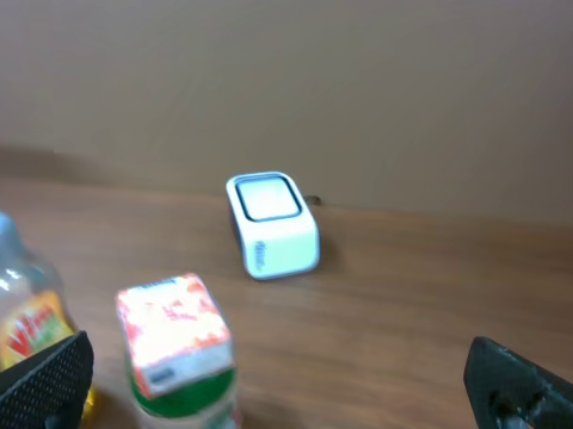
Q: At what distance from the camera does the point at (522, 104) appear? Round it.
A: The point at (522, 104) lies at roughly 51 centimetres from the camera.
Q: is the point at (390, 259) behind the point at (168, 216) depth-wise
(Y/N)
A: N.
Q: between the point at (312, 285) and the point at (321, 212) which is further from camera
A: Of the point at (312, 285) and the point at (321, 212), the more distant from the viewpoint is the point at (321, 212).
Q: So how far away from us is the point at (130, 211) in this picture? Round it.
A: The point at (130, 211) has a depth from the camera of 62 centimetres.
